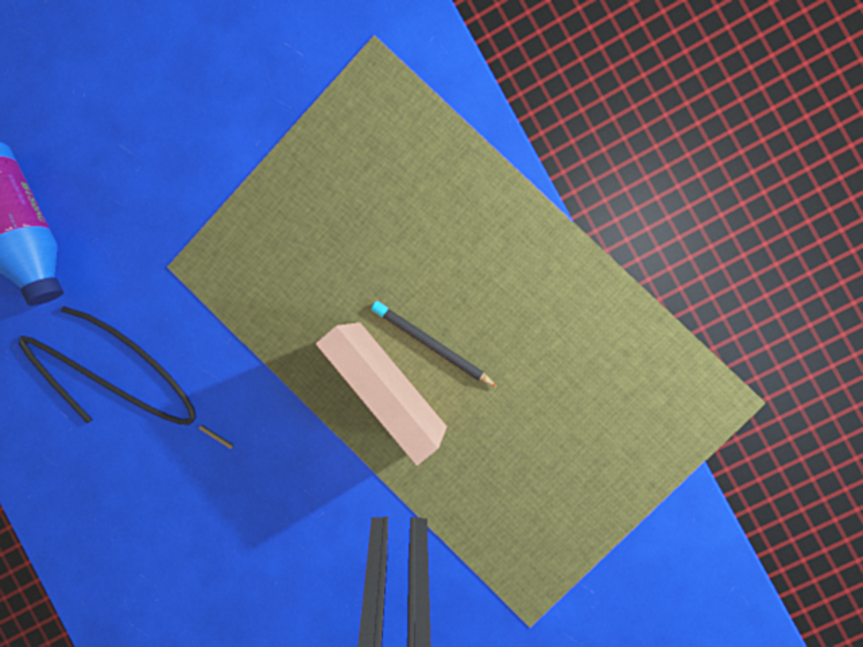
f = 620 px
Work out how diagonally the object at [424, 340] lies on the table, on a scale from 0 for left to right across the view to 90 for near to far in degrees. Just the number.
33
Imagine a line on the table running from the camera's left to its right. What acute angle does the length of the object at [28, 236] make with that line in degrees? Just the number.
63
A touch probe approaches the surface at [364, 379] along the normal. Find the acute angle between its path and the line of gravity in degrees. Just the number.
0
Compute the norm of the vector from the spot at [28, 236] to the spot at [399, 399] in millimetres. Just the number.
352
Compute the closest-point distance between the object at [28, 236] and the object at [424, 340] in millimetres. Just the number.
275
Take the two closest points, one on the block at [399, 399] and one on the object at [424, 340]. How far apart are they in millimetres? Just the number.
16
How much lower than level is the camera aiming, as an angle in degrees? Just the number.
84
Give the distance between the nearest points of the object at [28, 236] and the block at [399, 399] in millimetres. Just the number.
251
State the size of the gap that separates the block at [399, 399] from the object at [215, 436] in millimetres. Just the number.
138
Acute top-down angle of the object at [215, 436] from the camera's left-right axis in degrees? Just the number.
31
